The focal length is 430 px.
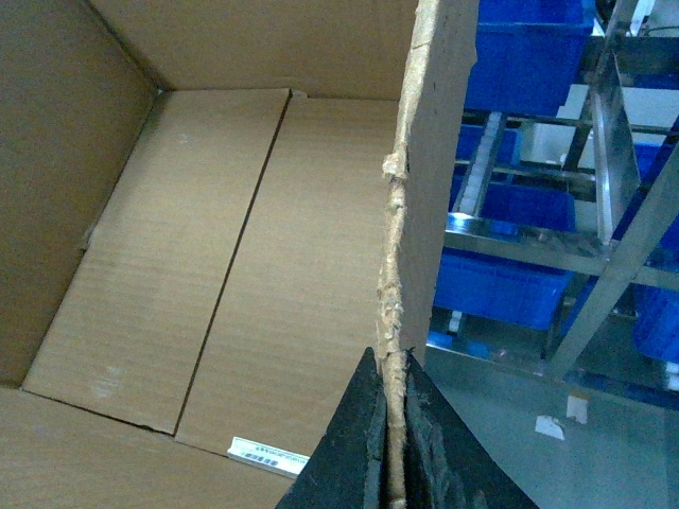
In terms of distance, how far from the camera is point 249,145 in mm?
369

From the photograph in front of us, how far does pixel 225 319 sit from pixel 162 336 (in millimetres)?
49

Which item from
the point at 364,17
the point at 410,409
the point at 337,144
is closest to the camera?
the point at 410,409

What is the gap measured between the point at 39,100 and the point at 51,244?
107 millimetres

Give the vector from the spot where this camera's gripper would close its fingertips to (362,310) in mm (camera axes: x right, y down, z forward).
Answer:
(3, 11, 194)

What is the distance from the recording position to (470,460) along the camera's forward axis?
66 mm

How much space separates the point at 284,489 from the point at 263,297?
0.129 meters

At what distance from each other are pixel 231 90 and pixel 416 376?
38.1 cm

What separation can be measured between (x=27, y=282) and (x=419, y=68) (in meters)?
0.341

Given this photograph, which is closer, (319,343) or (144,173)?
(319,343)

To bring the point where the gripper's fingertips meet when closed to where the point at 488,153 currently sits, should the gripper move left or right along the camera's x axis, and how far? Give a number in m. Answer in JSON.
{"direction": "right", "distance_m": 0.267}

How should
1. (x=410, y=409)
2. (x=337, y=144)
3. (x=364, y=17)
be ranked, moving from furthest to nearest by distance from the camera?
1. (x=337, y=144)
2. (x=364, y=17)
3. (x=410, y=409)

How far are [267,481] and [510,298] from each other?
824mm

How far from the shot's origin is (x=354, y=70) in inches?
13.22

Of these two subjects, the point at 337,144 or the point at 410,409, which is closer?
the point at 410,409

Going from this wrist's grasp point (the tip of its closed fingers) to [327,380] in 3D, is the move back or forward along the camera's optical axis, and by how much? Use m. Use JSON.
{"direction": "forward", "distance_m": 0.179}

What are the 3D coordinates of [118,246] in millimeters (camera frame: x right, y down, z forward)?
(-189, -13, 355)

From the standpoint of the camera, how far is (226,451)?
0.901ft

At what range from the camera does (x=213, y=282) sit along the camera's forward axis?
0.325 meters

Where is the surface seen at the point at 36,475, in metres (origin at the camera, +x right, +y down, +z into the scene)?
(-0.133, 0.093, 0.184)

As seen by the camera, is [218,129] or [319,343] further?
[218,129]

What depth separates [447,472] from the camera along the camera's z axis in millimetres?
64

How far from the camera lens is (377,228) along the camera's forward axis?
31.7 centimetres

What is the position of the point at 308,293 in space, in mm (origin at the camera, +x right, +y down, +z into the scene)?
(-27, 23, 307)

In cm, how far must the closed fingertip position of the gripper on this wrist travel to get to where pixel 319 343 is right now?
19.5

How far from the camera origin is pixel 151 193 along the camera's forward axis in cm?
37.0

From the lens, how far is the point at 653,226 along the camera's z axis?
504mm
